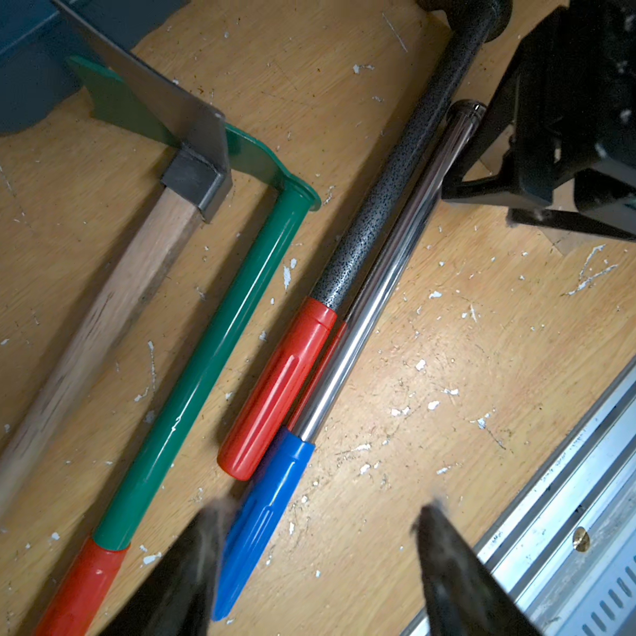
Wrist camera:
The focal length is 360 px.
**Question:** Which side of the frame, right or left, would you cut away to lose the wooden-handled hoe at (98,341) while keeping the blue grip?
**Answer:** left

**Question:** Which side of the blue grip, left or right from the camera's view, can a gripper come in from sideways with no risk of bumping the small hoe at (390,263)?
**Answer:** left

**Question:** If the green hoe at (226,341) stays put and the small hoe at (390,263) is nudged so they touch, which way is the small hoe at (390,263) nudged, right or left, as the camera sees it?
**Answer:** left

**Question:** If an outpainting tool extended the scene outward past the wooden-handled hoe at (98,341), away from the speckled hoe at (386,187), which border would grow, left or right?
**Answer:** left

